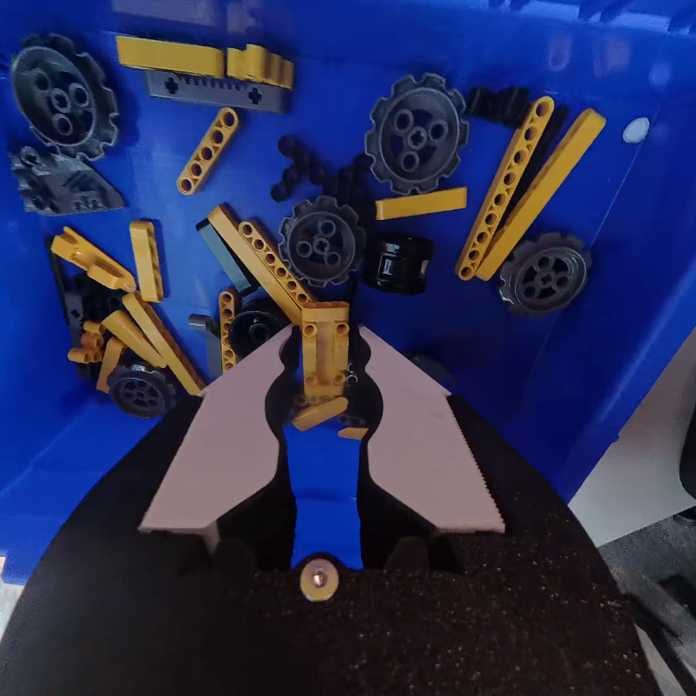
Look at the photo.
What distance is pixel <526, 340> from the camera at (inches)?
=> around 7.5 inches
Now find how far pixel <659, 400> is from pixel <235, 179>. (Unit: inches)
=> around 10.5 inches
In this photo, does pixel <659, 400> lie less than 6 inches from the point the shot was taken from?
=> no
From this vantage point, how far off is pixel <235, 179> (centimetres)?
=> around 15.4 centimetres
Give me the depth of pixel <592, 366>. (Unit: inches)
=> around 6.3 inches
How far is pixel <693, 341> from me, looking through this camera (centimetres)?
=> around 19.6 centimetres
